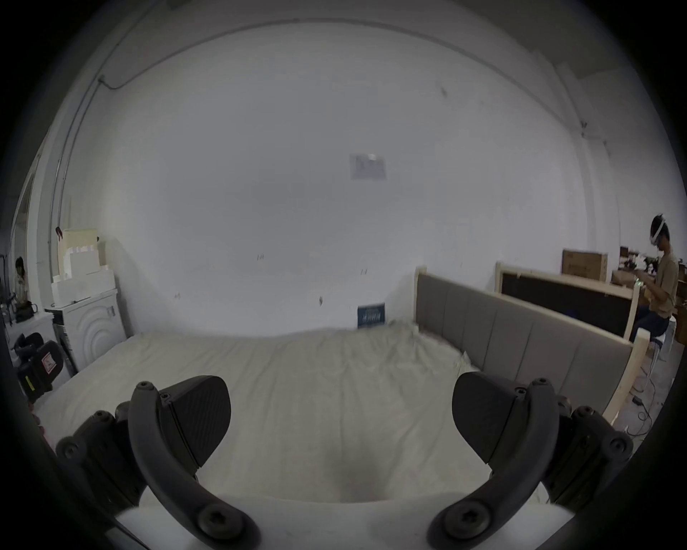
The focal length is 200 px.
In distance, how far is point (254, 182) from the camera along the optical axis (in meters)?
1.054

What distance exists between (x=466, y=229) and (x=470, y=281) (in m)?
0.394

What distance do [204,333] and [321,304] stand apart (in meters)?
0.831

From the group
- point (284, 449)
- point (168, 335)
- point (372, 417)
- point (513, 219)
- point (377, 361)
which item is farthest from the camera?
point (513, 219)

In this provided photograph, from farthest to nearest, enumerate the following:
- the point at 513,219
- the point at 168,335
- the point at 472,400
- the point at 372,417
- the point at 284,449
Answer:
the point at 513,219
the point at 168,335
the point at 372,417
the point at 284,449
the point at 472,400

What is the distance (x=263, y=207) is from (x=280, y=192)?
136mm

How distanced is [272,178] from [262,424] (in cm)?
119.2

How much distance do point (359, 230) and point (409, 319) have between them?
67.5cm

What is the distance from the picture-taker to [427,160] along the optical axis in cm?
117.7

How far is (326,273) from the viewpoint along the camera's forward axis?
1.197 meters

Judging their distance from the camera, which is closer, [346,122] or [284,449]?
[284,449]

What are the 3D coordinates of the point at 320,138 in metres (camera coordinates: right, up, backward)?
(-0.145, 0.847, -1.065)

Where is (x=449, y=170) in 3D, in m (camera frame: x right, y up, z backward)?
(0.762, 0.754, -1.209)

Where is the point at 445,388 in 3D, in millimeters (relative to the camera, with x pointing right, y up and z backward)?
(345, -383, -565)

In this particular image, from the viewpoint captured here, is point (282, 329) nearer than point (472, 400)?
No

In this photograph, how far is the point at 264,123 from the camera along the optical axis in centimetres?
99.4

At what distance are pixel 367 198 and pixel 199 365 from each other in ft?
4.215

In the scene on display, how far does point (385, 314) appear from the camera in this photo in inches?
50.64

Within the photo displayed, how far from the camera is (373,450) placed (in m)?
0.388

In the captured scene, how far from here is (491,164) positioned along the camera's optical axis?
48.90 inches

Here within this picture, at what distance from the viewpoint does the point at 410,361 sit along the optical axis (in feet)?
2.513

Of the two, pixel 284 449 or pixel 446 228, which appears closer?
pixel 284 449

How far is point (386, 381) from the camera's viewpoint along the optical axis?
66.5 cm
